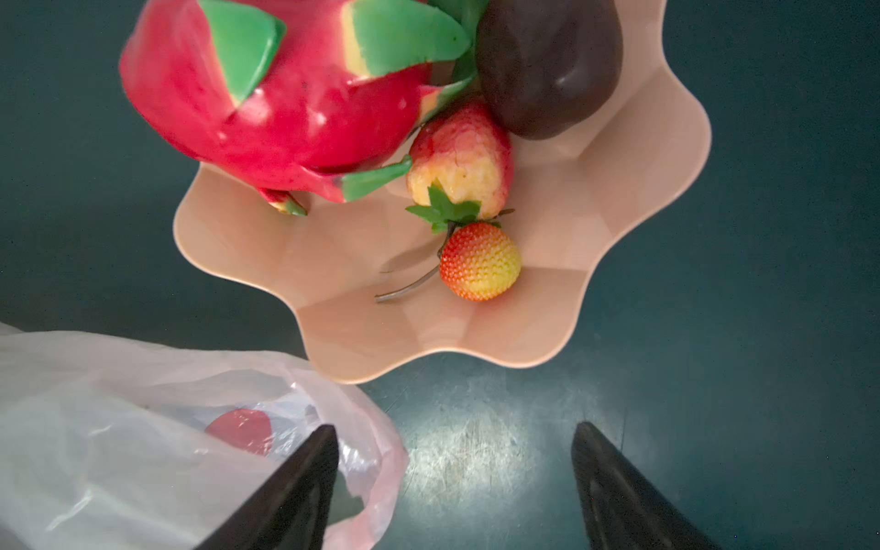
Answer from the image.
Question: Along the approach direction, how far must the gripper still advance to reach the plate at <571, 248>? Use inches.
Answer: Approximately 3.0 inches

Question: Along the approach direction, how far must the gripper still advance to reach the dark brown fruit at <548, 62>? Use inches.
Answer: Approximately 3.1 inches

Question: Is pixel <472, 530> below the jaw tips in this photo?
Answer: Yes

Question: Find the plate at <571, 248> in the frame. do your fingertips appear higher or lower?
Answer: Lower

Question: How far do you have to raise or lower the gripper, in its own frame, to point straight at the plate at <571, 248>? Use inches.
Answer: Up: 1.1 inches

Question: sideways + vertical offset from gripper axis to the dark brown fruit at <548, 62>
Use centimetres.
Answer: Right: 4.0 centimetres and up: 10.0 centimetres

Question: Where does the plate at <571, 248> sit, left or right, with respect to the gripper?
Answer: Right

